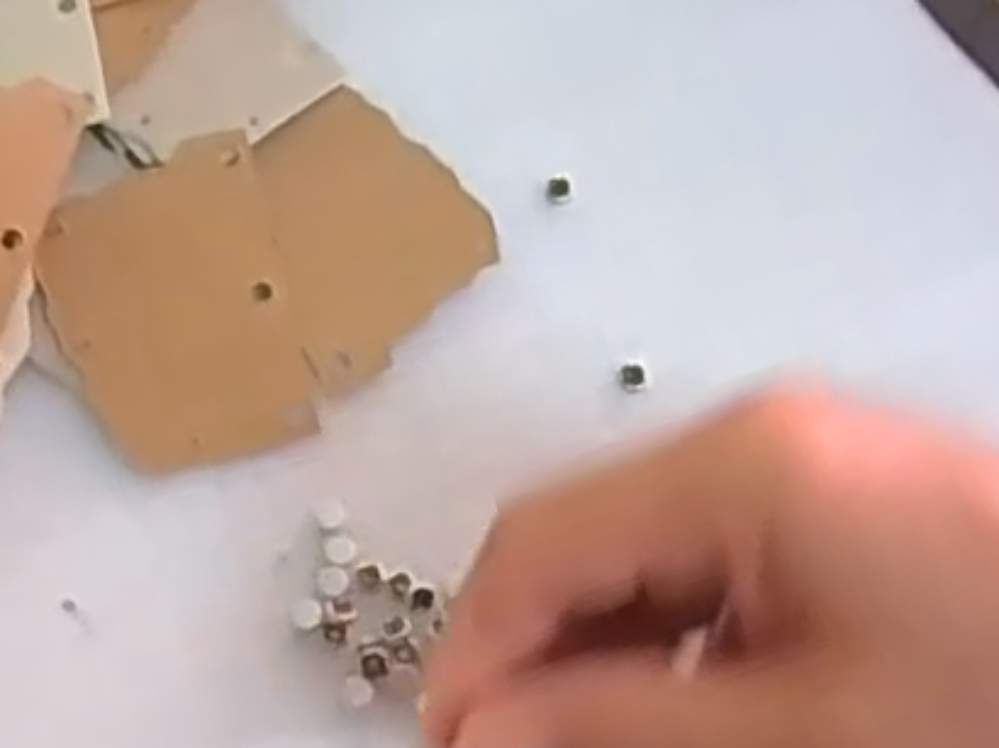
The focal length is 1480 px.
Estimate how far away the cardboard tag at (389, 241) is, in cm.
35.9
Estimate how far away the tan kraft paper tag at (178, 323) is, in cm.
34.7
